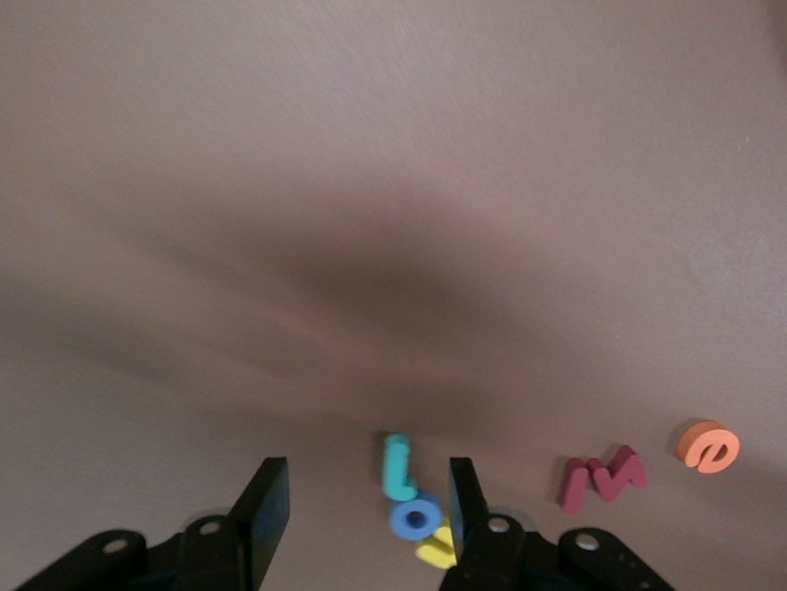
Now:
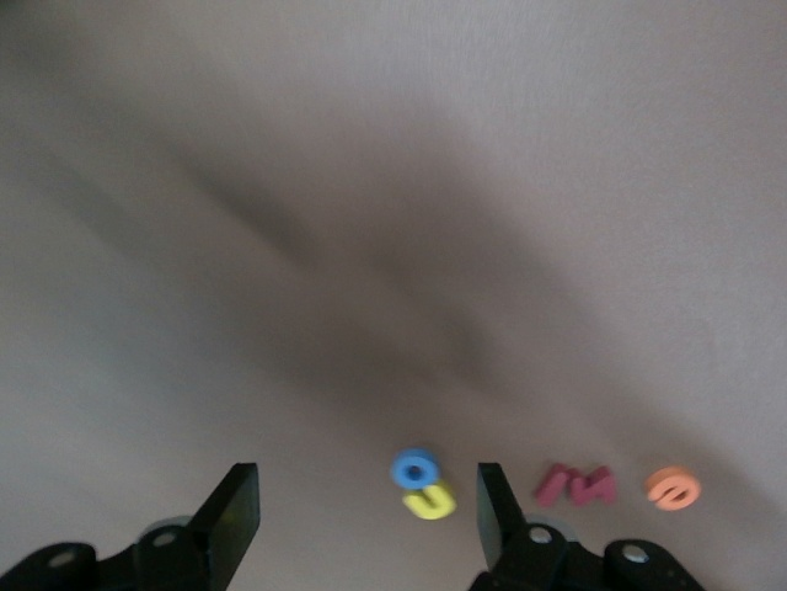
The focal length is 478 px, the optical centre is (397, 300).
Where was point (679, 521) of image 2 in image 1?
[729, 482]
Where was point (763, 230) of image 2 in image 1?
[699, 131]
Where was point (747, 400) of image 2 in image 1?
[752, 323]
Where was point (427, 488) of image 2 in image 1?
[435, 532]
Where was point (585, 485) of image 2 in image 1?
[610, 475]
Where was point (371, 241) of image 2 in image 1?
[278, 273]
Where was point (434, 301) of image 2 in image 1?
[371, 318]
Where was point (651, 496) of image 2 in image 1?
[687, 464]
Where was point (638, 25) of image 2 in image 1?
out of view
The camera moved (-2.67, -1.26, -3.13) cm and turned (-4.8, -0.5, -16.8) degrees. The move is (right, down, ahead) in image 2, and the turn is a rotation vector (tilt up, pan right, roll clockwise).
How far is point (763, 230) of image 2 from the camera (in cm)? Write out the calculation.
In image 1: (699, 131)
Lens distortion: small
Without the rotation = (699, 131) rotated by (4.8, 0.5, 16.8) degrees = (756, 184)
Disparity in y = 184 - 230 = -46 px
Pixels from centre = 184 - 300 = -116 px
Depth = (focal length * move down - pixels from centre * move ahead) / disparity = (478 * (-1.26) - (-116) * (-3.13)) / (-46) = (-602.28 - 363.08) / (-46) = -965.36 / (-46) = 21.0 cm
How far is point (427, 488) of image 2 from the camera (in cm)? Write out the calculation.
In image 1: (435, 532)
Lens distortion: small
Without the rotation = (435, 532) rotated by (4.8, 0.5, 16.8) degrees = (377, 486)
Disparity in x = 377 - 427 = -50 px
Pixels from centre = 377 - 397 = -20 px
Depth = (focal length * move right - pixels from centre * move ahead) / disparity = (478 * (-2.67) - (-20) * (-3.13)) / (-50) = (-1276.26 - 62.6) / (-50) = -1338.86 / (-50) = 26.8 cm
